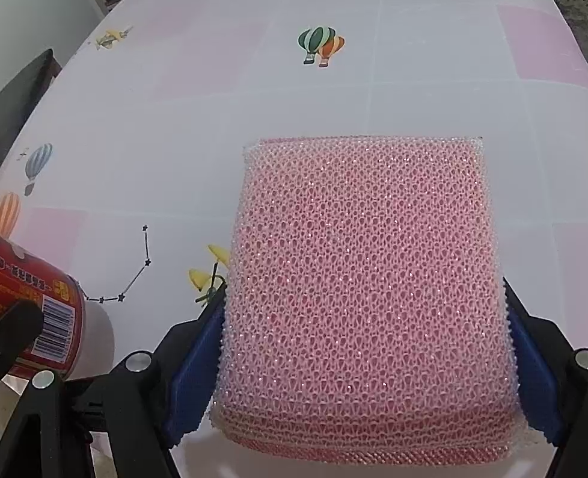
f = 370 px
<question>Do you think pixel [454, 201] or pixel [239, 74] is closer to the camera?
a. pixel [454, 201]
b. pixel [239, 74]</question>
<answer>a. pixel [454, 201]</answer>
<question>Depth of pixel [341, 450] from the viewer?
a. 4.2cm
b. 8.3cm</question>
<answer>b. 8.3cm</answer>
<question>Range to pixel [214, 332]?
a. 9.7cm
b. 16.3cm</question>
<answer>a. 9.7cm</answer>
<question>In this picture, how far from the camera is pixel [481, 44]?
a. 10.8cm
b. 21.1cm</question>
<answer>b. 21.1cm</answer>
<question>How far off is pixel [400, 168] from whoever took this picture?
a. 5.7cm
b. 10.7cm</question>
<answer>b. 10.7cm</answer>
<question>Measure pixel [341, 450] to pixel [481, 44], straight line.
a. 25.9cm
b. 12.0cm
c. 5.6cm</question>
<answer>a. 25.9cm</answer>
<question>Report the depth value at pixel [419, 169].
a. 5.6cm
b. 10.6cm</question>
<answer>b. 10.6cm</answer>
